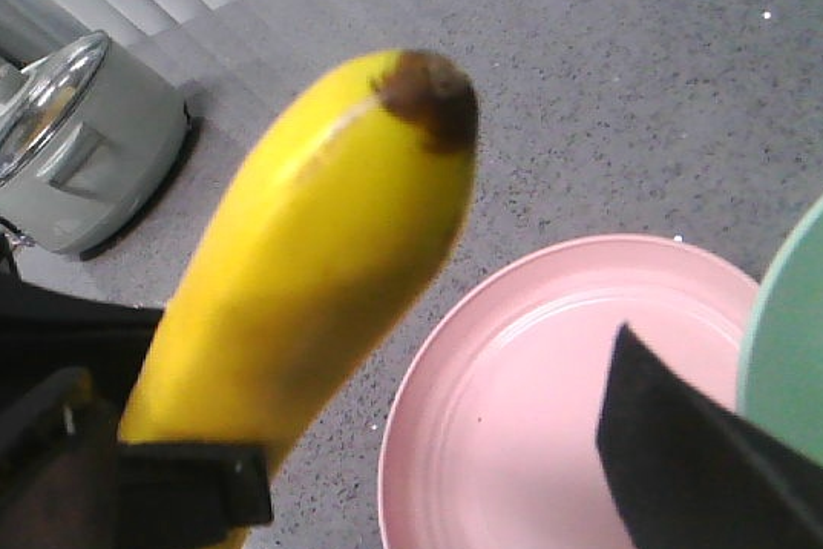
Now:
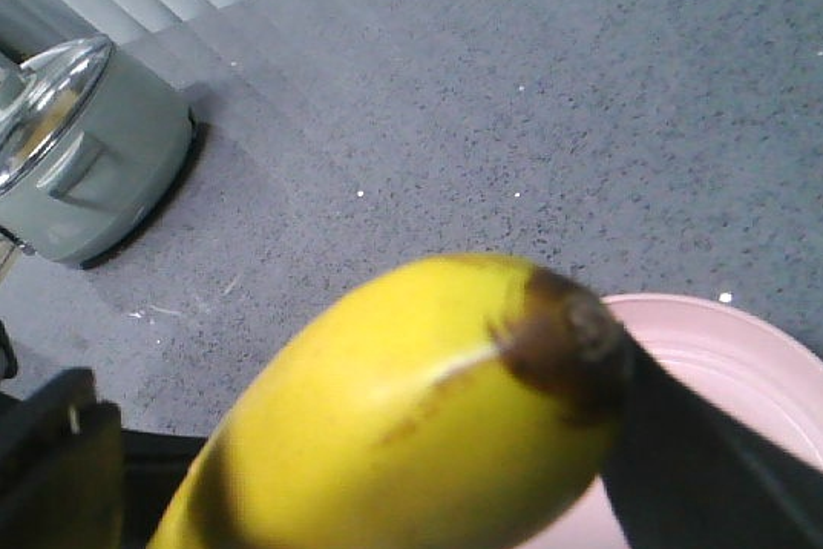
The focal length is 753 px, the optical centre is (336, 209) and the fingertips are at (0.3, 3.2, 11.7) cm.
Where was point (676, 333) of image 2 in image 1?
[628, 270]
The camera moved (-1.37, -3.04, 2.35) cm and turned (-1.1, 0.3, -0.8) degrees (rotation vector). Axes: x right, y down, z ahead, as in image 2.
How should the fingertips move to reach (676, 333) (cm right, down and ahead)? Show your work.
Match in image 1: (628, 270)
Lens distortion: small
Corrected for the turn = (628, 270) rotated by (1.1, -0.3, 0.8) degrees = (622, 259)
Shift in y = 259 - 333 = -74 px
Pixels from centre = 259 - 209 = 50 px
Depth = (focal length · move down - pixels from centre · move ahead) / shift = (753 · (-3.04) - 50 · 2.35) / (-74) = (-2289.12 - 117.5) / (-74) = -2406.62 / (-74) = 32.5 cm
Right of the camera = (x - centre x) · depth / focal length = (676 - 336) · 32.5 / 753 = 14.7 cm
Down from the camera = (y - centre y) · depth / focal length = (333 - 209) · 32.5 / 753 = 5.4 cm
From the fingertips = (right, down, depth) - fingertips = (14.7, 5.4, 32.5) - (0.3, 3.2, 11.7) = (14.4, 2.2, 20.8) cm
Between the fingers? no
